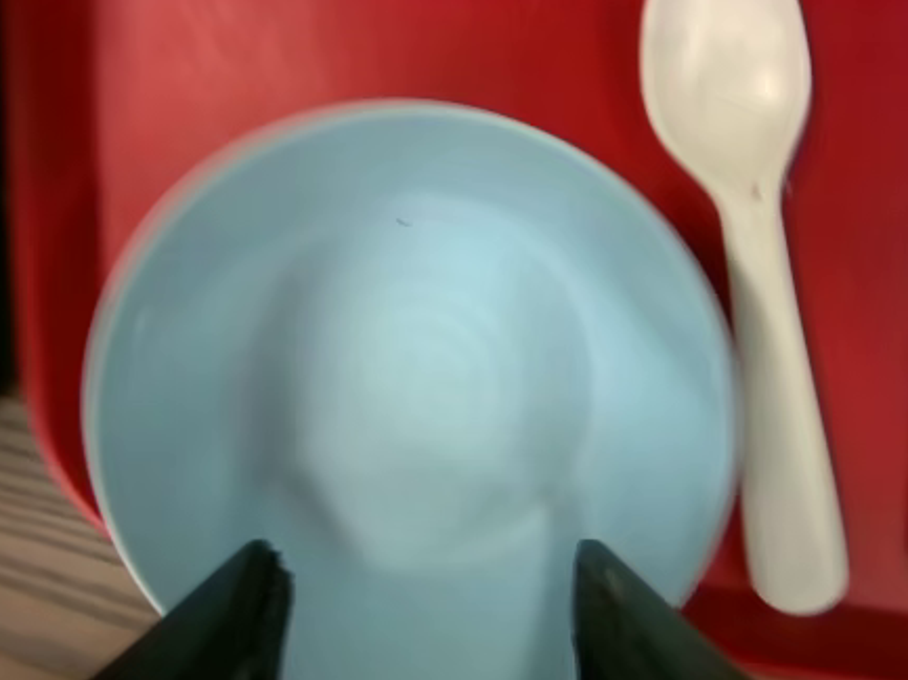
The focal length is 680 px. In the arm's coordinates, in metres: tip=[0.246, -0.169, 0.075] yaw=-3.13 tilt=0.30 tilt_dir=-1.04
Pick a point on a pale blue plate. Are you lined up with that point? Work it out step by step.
Pale blue plate: at (409, 364)
Going straight down, the gripper lands at: (467, 434)
Gap right in the image ≈ -0.014 m
Gap up in the image ≈ 0.015 m
Image right, in the arm's axes = (cos(yaw), sin(yaw)) = (cos(-3.13), sin(-3.13)) = (-1.000, -0.012)
Image up, in the arm's axes = (-sin(yaw), cos(yaw)) = (0.012, -1.000)
Move = gap right × image right + gap up × image up = -0.014 × (-1.000, -0.012) + 0.015 × (0.012, -1.000) = (0.014, -0.015) m
Goal = tip + move = (0.246, -0.169) + (0.014, -0.015) = (0.260, -0.184) m
Length of the move = √(0.014² + (-0.015)²) = 0.021 m
Lined up (within 0.02 m)? 0.021 ≥ 0.02, so no
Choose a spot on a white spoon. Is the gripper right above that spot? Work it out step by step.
White spoon: at (726, 66)
Going straight down, the gripper lands at: (467, 434)
Gap right in the image ≈ 0.052 m
Gap up in the image ≈ 0.080 m
Image right, in the arm's axes = (cos(yaw), sin(yaw)) = (cos(-3.13), sin(-3.13)) = (-1.000, -0.012)
Image up, in the arm's axes = (-sin(yaw), cos(yaw)) = (0.012, -1.000)
Move = gap right × image right + gap up × image up = 0.052 × (-1.000, -0.012) + 0.080 × (0.012, -1.000) = (-0.051, -0.081) m
Goal = tip + move = (0.246, -0.169) + (-0.051, -0.081) = (0.195, -0.250) m
Length of the move = √((-0.051)² + (-0.081)²) = 0.096 m
Lined up (within 0.02 m)? 0.096 ≥ 0.02, so no
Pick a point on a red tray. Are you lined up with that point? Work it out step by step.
Red tray: at (170, 51)
Going straight down, the gripper lands at: (467, 434)
Gap right in the image ≈ -0.079 m
Gap up in the image ≈ 0.088 m
Image right, in the arm's axes = (cos(yaw), sin(yaw)) = (cos(-3.13), sin(-3.13)) = (-1.000, -0.012)
Image up, in the arm's axes = (-sin(yaw), cos(yaw)) = (0.012, -1.000)
Move = gap right × image right + gap up × image up = -0.079 × (-1.000, -0.012) + 0.088 × (0.012, -1.000) = (0.080, -0.087) m
Goal = tip + move = (0.246, -0.169) + (0.080, -0.087) = (0.326, -0.256) m
Length of the move = √(0.080² + (-0.087)²) = 0.118 m
Lined up (within 0.02 m)? 0.118 ≥ 0.02, so no
